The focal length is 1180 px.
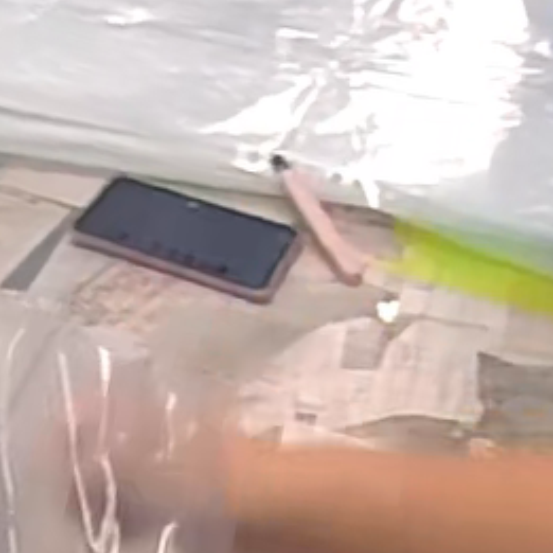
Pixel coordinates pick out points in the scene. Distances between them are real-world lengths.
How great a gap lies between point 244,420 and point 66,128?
0.32m

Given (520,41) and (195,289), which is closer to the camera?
(195,289)

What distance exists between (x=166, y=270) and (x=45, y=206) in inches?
4.79

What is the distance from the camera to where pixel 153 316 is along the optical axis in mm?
829

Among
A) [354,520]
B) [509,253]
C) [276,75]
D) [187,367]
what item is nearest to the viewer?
[354,520]

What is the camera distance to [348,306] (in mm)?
845

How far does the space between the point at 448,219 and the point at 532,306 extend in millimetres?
98

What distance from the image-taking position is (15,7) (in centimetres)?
110.0

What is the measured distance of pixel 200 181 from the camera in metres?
0.93

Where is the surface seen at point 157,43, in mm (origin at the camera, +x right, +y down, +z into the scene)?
(-106, -209, 1045)

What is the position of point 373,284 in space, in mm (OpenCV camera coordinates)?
(69, 6, 859)

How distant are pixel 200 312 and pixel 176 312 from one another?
0.054 ft

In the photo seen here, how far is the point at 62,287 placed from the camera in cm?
85.0

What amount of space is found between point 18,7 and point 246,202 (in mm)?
346

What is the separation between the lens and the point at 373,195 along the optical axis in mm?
910

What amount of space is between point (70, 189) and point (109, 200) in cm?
3.7

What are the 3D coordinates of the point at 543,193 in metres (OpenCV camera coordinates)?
(0.209, -0.066, 0.948)

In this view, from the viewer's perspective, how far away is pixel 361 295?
0.85m

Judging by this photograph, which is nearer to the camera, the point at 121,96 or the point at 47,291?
the point at 47,291

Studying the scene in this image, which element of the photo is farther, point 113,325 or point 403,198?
point 403,198

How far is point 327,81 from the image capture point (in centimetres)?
101.0

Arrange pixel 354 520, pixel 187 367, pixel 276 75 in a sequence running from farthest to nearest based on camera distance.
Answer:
pixel 276 75, pixel 187 367, pixel 354 520

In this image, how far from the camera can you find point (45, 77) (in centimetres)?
99.2
